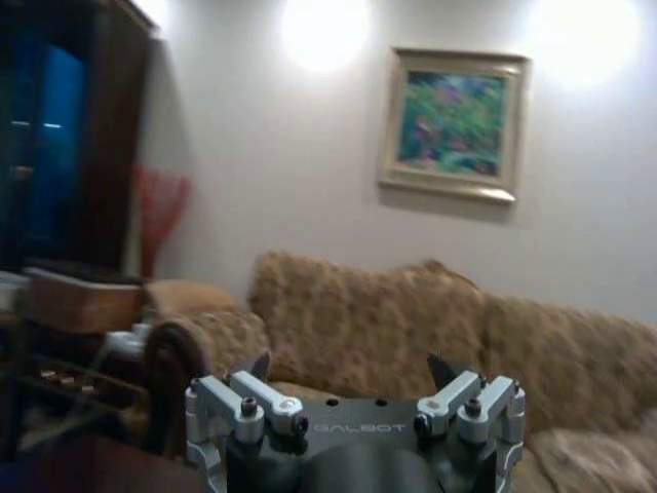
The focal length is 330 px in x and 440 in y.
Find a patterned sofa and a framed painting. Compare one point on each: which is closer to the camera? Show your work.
Patterned sofa: at (411, 318), depth: about 171.3 cm
Framed painting: at (454, 124), depth: about 202.6 cm
Comparison: 171.3 < 202.6
Closer to the camera: patterned sofa
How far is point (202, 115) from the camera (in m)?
2.419
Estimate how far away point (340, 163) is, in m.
2.174
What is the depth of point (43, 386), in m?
1.526
